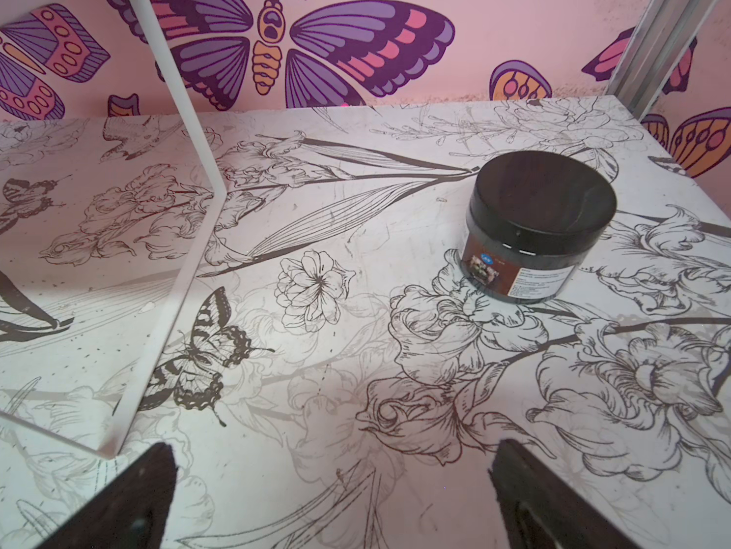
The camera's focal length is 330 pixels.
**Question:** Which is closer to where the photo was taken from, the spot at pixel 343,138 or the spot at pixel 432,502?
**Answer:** The spot at pixel 432,502

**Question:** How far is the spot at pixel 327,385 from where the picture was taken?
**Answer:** 7.4 inches

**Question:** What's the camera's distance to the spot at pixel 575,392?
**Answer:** 7.5 inches

